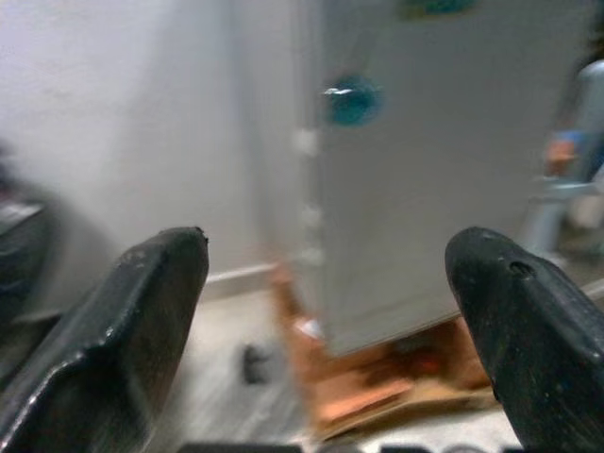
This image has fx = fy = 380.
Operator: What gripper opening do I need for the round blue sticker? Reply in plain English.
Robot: Best guess: 68 mm.
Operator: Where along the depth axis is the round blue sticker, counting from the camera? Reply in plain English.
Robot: It's 470 mm away.
